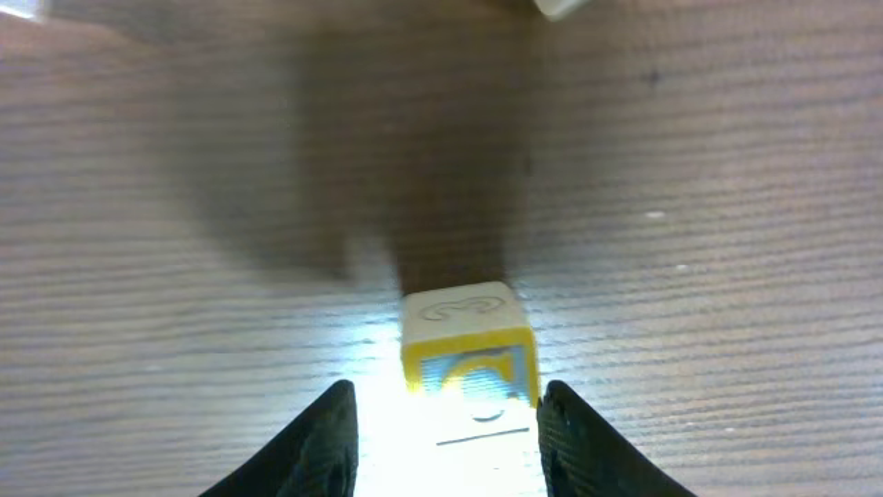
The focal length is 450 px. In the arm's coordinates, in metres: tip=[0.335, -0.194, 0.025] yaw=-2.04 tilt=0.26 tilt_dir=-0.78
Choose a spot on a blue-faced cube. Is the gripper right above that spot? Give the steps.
Blue-faced cube: pixel (467, 333)
Going straight down, the gripper lands at: (440, 407)
Gap right in the picture ~ 0.005 m
Gap up in the picture ~ 0.016 m
Picture right, in the arm's axes = (cos(yaw), sin(yaw)) = (cos(-2.04), sin(-2.04)) = (-0.452, -0.892)
Picture up, in the arm's axes = (-sin(yaw), cos(yaw)) = (0.892, -0.452)
Move = gap right * picture right + gap up * picture up = 0.005 * (-0.452, -0.892) + 0.016 * (0.892, -0.452) = (0.012, -0.012) m
New position = tip + move = (0.335, -0.194) + (0.012, -0.012) = (0.347, -0.206) m
Length of the move = sqrt(0.012**2 + (-0.012)**2) = 0.017 m
Lined up (within 0.02 m)? 0.017 < 0.02, so yes
